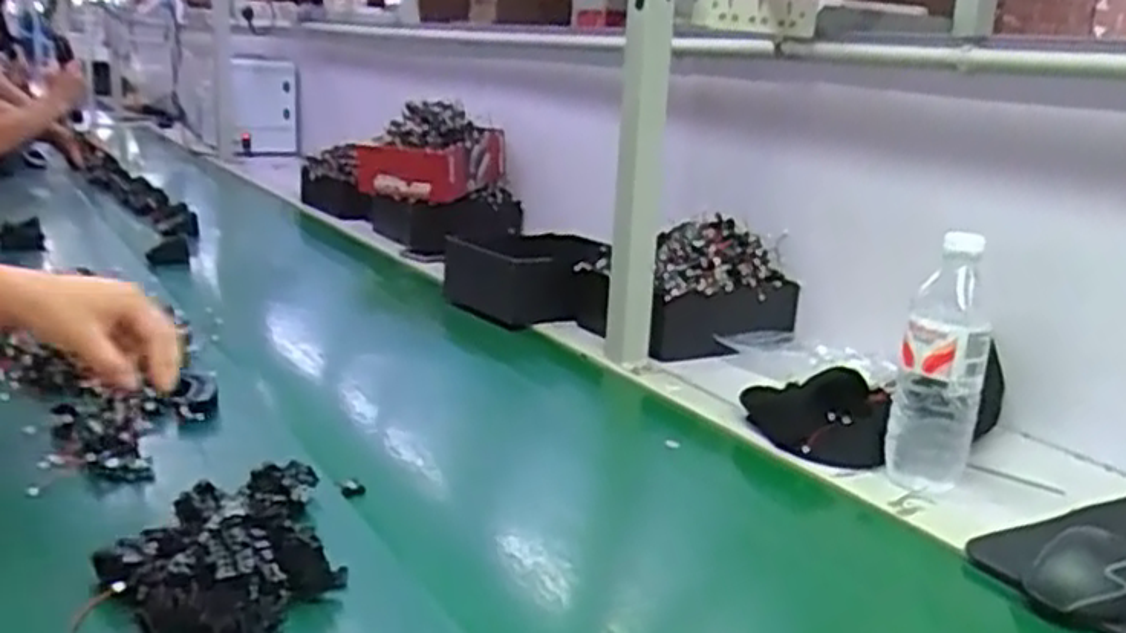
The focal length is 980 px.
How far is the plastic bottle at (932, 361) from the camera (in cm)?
85.2
